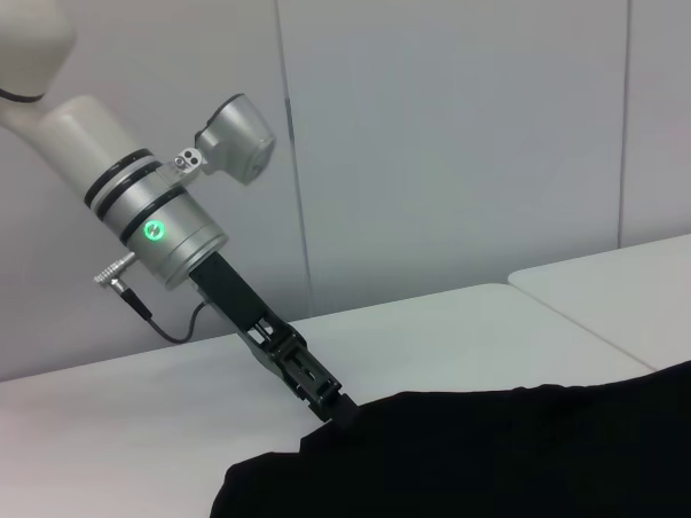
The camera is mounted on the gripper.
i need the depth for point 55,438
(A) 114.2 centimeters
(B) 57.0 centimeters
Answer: (B) 57.0 centimeters
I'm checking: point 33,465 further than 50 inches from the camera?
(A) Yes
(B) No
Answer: (B) No
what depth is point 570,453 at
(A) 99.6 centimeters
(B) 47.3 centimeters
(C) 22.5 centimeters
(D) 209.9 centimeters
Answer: (B) 47.3 centimeters
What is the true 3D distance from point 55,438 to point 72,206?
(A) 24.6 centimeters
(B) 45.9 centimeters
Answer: (A) 24.6 centimeters
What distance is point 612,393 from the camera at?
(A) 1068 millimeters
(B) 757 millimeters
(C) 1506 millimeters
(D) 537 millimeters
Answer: (D) 537 millimeters
